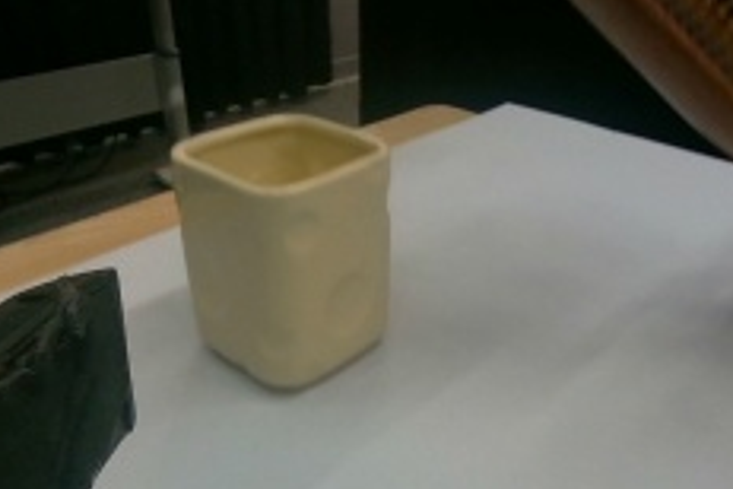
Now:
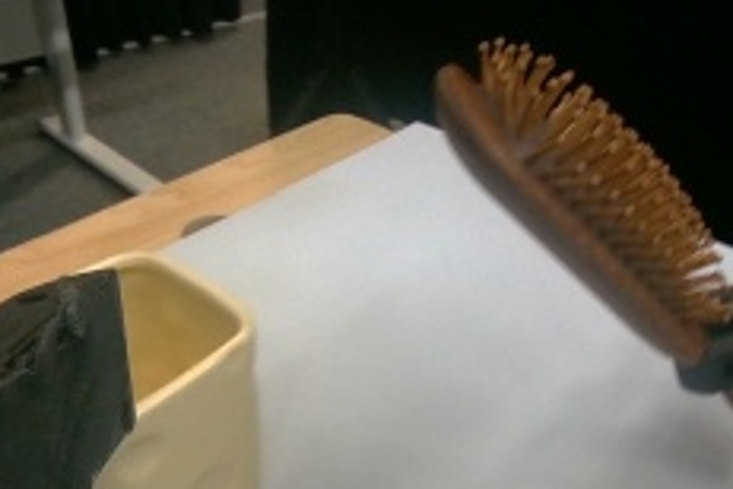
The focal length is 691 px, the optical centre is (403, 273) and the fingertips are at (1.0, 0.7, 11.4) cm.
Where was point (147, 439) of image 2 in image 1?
[304, 215]
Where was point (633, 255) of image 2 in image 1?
[705, 35]
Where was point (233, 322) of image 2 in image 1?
[370, 144]
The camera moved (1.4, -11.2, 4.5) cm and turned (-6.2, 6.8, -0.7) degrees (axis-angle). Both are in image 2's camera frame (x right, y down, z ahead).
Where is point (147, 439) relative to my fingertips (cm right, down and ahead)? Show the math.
Match in image 1: (304, 215)
Lens distortion: small
Without the rotation = (304, 215) rotated by (6.2, -6.8, 0.7) degrees = (217, 134)
Shift in y = 134 - 439 = -305 px
Pixels from centre = 134 - 273 = -139 px
Depth = (focal length * move down - pixels from centre * move ahead) / shift = (691 * (-11.2) - (-139) * 4.5) / (-305) = (-7739.2 - (-625.5)) / (-305) = -7113.7 / (-305) = 23.3 cm
Right of the camera = (x - centre x) * depth / focal length = (147 - 403) * 23.3 / 691 = -8.6 cm
Down from the camera = (y - centre y) * depth / focal length = (439 - 273) * 23.3 / 691 = 5.6 cm
From the fingertips = (right, down, depth) - fingertips = (-8.6, 5.6, 23.3) - (1.0, 0.7, 11.4) = (-9.6, 4.9, 11.9) cm
Between the fingers? no
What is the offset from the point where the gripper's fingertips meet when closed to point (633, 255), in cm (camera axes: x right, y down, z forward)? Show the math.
Match in image 1: (705, 35)
Lens distortion: small
Without the rotation = (705, 35) rotated by (6.2, -6.8, 0.7) degrees = (626, -36)
Shift in y = -36 - 255 = -291 px
Pixels from centre = -36 - 273 = -309 px
Depth = (focal length * move down - pixels from centre * move ahead) / shift = (691 * (-11.2) - (-309) * 4.5) / (-291) = (-7739.2 - (-1390.5)) / (-291) = -6348.7 / (-291) = 21.8 cm
Right of the camera = (x - centre x) * depth / focal length = (633 - 403) * 21.8 / 691 = 7.3 cm
Down from the camera = (y - centre y) * depth / focal length = (255 - 273) * 21.8 / 691 = -0.6 cm
From the fingertips = (right, down, depth) - fingertips = (7.3, -0.6, 21.8) - (1.0, 0.7, 11.4) = (6.3, -1.3, 10.4) cm
Between the fingers? no
